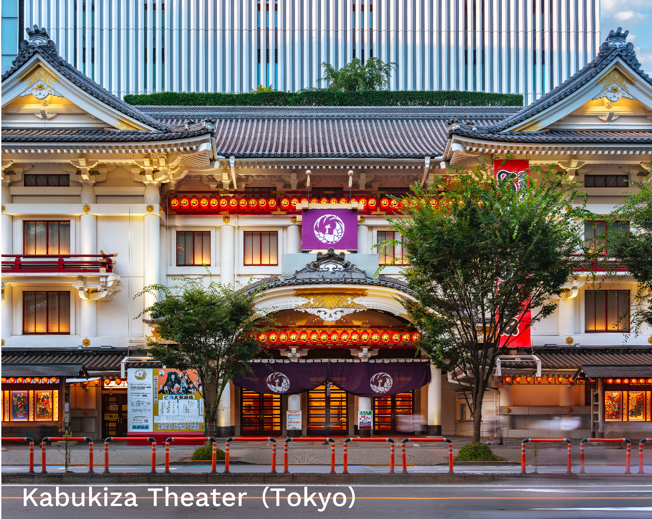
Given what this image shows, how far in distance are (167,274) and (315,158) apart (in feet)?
25.3

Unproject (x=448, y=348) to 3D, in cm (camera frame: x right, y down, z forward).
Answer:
(357, 258, 1827)

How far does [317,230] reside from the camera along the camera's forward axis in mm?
25922

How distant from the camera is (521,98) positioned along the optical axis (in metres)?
39.5

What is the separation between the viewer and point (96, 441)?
78.8 feet

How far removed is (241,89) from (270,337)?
37712 mm

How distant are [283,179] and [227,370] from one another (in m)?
10.0

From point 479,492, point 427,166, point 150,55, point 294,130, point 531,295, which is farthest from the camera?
point 150,55

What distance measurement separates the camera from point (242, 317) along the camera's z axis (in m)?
19.3

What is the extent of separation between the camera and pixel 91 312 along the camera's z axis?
80.1 feet

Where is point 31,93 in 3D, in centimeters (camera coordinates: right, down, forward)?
(-1144, -644, 2439)

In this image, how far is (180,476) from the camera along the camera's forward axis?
1520 cm

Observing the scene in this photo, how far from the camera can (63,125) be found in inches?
978

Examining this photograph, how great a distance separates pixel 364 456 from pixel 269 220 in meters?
11.0

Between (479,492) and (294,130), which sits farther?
(294,130)

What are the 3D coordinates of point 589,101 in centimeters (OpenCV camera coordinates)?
(1069, -640, 2550)

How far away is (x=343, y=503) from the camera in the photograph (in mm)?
12539

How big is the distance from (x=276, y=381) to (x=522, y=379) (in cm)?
941

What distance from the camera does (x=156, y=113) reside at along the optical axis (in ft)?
108

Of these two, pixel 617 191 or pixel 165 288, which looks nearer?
pixel 165 288

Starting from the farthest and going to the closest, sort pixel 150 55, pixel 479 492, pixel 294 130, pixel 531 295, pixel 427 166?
pixel 150 55
pixel 294 130
pixel 427 166
pixel 531 295
pixel 479 492

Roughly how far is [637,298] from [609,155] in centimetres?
706

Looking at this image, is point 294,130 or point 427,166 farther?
point 294,130
